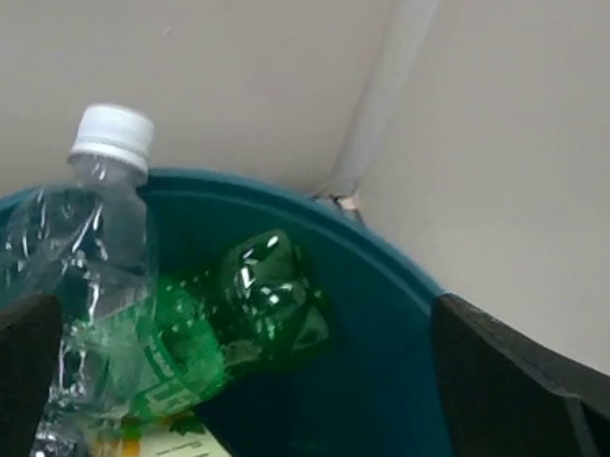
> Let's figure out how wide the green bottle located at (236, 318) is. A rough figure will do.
2 in
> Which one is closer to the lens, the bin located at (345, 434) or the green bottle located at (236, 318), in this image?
The green bottle
